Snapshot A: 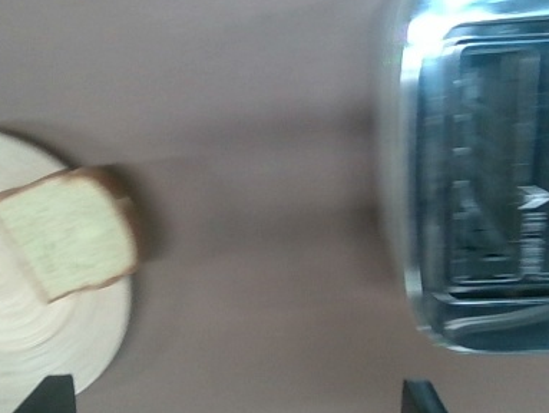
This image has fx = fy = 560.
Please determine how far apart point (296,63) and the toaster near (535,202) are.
25 centimeters.

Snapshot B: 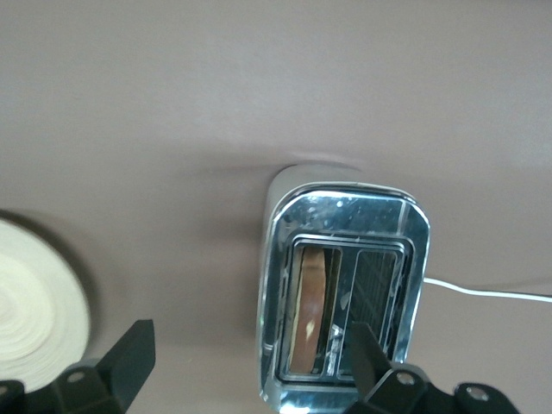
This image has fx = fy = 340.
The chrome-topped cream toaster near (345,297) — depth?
32 centimeters.

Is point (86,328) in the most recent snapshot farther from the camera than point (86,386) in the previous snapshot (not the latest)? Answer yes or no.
No.

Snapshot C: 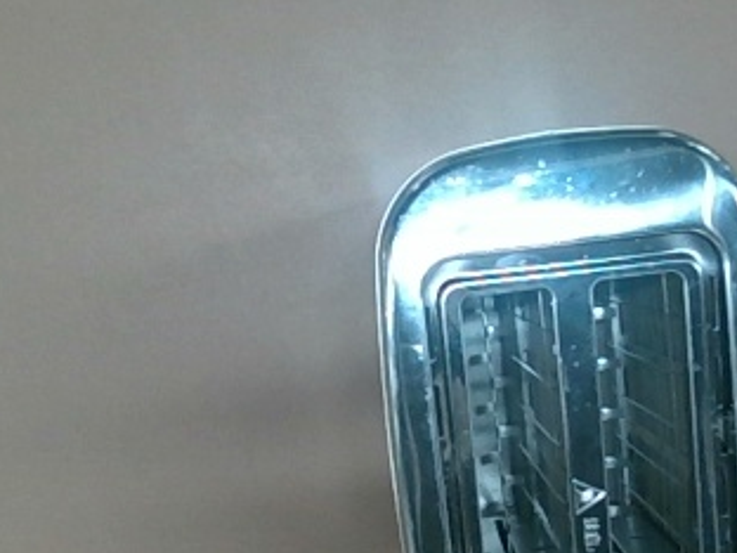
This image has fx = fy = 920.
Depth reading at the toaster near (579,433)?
36 centimeters.

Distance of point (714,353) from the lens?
36 centimeters.

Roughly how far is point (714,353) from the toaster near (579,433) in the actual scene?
6 centimeters.

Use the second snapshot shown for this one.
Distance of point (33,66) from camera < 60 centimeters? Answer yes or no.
Yes.

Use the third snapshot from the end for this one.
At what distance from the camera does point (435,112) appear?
32 centimeters.

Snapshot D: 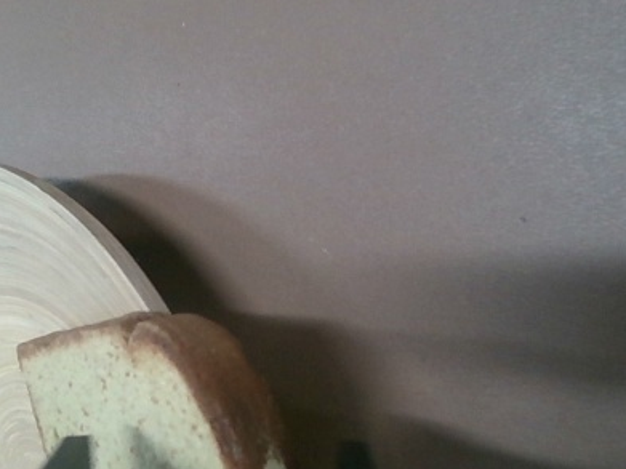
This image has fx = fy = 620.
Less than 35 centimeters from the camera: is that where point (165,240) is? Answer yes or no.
Yes.

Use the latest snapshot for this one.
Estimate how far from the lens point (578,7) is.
16 centimeters.

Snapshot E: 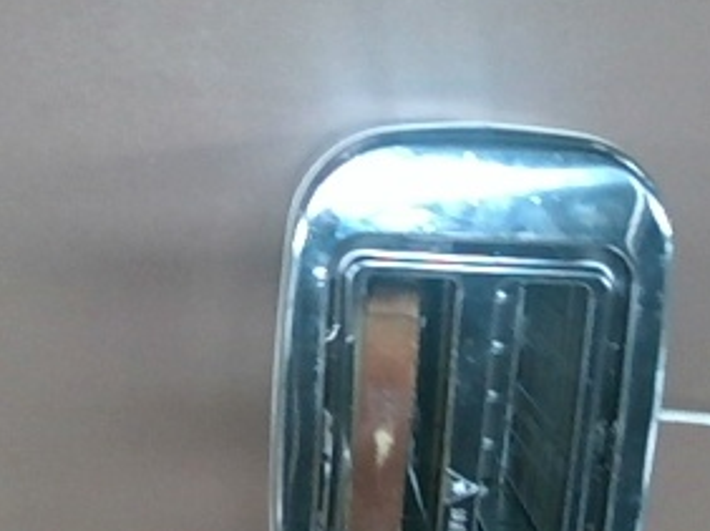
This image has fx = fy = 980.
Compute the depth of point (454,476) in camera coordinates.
40 centimeters.

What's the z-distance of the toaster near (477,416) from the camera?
40 centimeters.

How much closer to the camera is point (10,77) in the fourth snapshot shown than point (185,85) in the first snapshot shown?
22 centimeters.

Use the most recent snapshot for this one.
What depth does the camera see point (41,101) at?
55 centimeters.

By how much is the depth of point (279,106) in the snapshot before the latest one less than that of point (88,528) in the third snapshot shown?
34 centimeters.

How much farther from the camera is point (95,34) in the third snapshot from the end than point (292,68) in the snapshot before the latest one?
34 centimeters.

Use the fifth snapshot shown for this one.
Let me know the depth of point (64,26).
54 centimeters.

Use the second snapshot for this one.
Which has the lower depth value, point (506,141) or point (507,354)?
Point (506,141).

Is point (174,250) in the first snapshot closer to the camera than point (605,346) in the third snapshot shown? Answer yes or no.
No.

